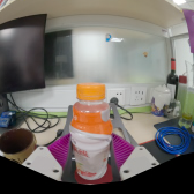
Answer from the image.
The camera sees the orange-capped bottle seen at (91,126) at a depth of 4.1 in.
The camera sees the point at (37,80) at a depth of 13.2 in.
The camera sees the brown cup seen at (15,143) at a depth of 6.0 in.
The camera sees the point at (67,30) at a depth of 14.0 in.
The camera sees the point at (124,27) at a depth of 14.5 in.
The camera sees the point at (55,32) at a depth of 13.9 in.
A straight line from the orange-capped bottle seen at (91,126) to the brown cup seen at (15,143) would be 7.9 in long.
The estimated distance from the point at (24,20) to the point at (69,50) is 10.3 in.
